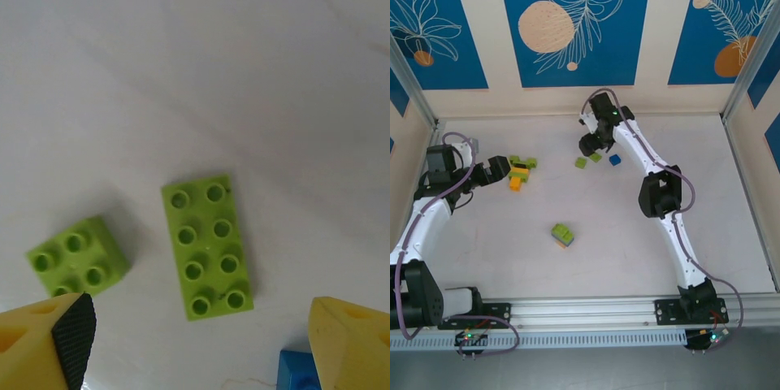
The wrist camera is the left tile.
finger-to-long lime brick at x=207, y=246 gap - 51 mm
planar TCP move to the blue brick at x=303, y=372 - right by 46 mm, down by 59 mm
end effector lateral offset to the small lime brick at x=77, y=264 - left by 53 mm
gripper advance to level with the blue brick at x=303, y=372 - 20 mm
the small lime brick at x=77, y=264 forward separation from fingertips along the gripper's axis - 39 mm
